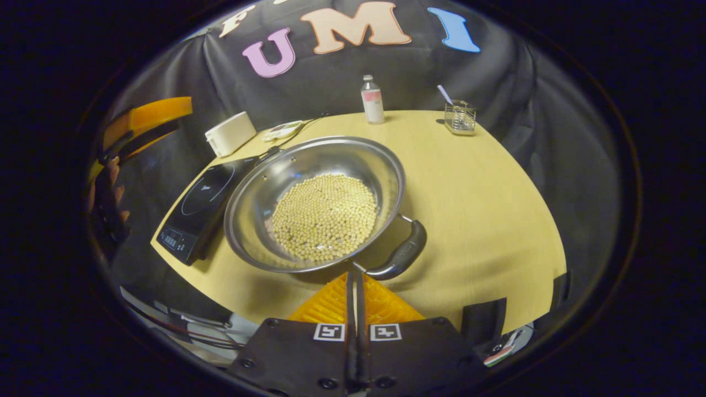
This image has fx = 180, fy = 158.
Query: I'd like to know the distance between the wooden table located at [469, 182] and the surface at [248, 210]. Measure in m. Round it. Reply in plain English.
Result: The straight-line distance between the wooden table located at [469, 182] and the surface at [248, 210] is 0.40 m.
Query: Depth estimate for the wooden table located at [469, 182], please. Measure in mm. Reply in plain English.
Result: Measured from the camera, the wooden table located at [469, 182] is 283 mm away.
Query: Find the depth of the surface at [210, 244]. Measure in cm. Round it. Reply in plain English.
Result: The surface at [210, 244] has a depth from the camera of 27 cm.
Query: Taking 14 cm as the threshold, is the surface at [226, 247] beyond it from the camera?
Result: Yes.
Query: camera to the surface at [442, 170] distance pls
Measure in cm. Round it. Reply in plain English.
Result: In this image, the depth of the surface at [442, 170] is roughly 32 cm.
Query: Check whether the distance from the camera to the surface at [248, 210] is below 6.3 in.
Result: No.
